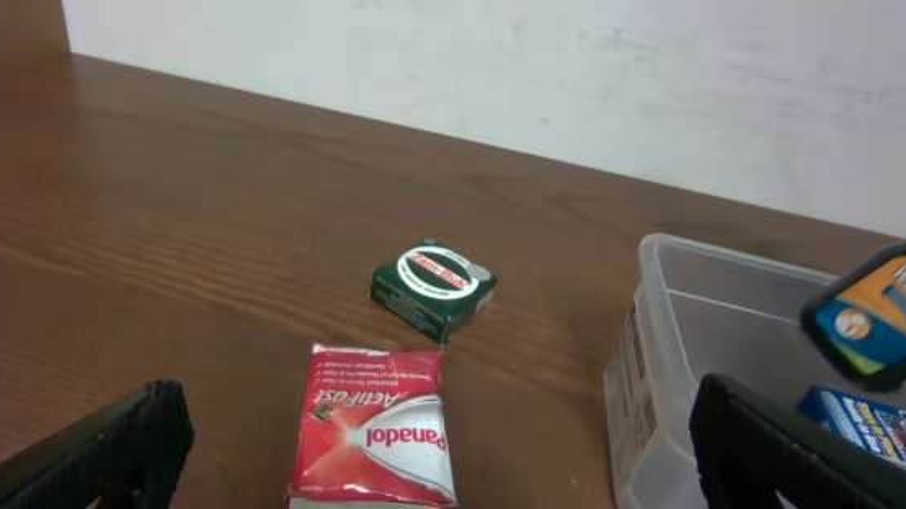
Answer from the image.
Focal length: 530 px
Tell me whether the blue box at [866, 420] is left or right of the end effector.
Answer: The blue box at [866, 420] lies to the gripper's right.
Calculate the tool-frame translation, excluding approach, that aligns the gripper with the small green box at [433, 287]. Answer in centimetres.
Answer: To line the gripper up with the small green box at [433, 287] in its own frame, it should move 0.3 centimetres right and 12.0 centimetres down.
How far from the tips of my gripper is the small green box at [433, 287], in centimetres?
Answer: The separation between the fingertips and the small green box at [433, 287] measures 24.7 centimetres.
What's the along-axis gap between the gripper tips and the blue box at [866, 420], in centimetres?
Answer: Looking down the gripper's axis, the fingertips are behind the blue box at [866, 420] by 14.5 centimetres.
